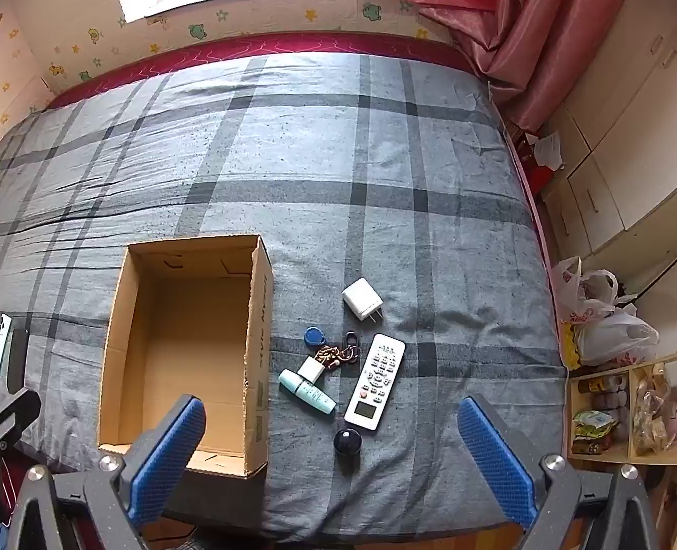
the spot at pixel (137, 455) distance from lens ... 0.068 meters
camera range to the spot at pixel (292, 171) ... 0.577 meters
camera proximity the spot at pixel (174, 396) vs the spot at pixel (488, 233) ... the spot at pixel (174, 396)
